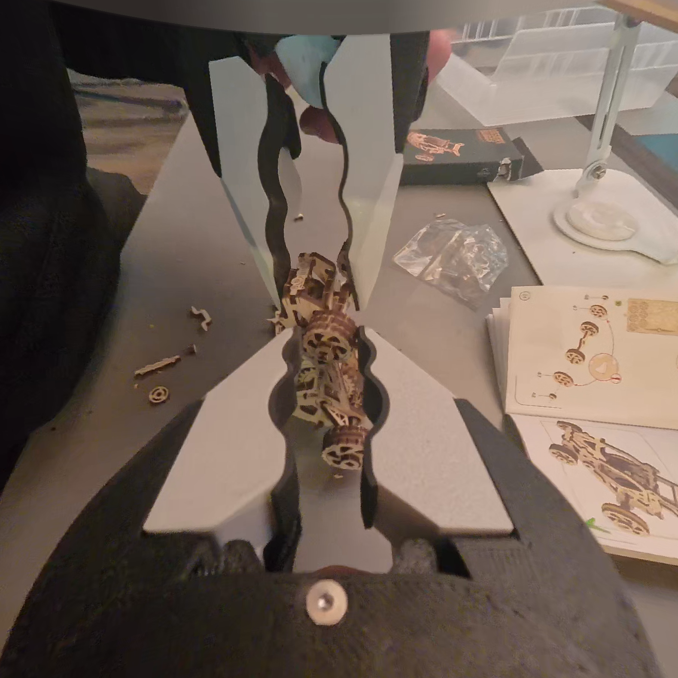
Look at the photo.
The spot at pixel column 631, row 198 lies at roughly 39 centimetres from the camera.
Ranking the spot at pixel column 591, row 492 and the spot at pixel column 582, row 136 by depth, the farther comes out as the spot at pixel column 582, row 136.
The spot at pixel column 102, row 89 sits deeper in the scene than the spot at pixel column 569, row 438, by 245 centimetres.
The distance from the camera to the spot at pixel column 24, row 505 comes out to 19 centimetres.
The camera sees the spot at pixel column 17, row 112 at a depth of 18 centimetres.
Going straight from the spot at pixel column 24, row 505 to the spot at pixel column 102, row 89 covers 349 centimetres.
